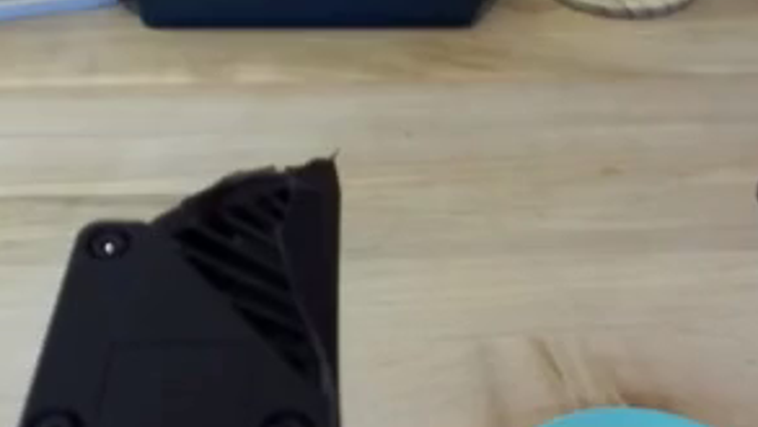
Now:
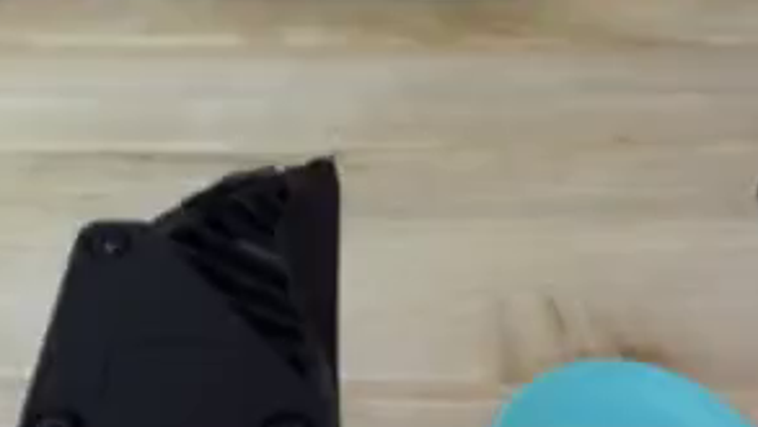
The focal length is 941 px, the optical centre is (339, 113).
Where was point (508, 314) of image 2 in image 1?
[494, 363]
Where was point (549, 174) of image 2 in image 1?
[532, 210]
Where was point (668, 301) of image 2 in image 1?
[676, 343]
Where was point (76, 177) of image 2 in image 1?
out of view
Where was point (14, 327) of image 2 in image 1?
out of view
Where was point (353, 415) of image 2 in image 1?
out of view
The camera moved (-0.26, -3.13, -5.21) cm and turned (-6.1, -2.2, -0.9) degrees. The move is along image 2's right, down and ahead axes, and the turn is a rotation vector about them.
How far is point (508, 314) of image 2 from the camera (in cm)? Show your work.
In image 1: (494, 363)
Lens distortion: small
Corrected for the turn = (494, 363) rotated by (6.1, 2.2, 0.9) degrees = (524, 262)
Disparity in y = 262 - 314 = -52 px
Pixels from centre = 262 - 113 = 149 px
Depth = (focal length × move down - pixels from centre × move ahead) / disparity = (941 × (-3.13) - 149 × (-5.21)) / (-52) = (-2945.33 - (-776.29)) / (-52) = -2169.04 / (-52) = 41.7 cm
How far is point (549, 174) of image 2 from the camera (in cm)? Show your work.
In image 1: (532, 210)
Lens distortion: small
Corrected for the turn = (532, 210) rotated by (6.1, 2.2, 0.9) degrees = (568, 113)
Disparity in y = 113 - 174 = -61 px
Pixels from centre = 113 - 113 = 0 px
Depth = (focal length × move down - pixels from centre × move ahead) / disparity = (941 × (-3.13) - 0 × (-5.21)) / (-61) = (-2945.33 - 0) / (-61) = -2945.33 / (-61) = 48.3 cm
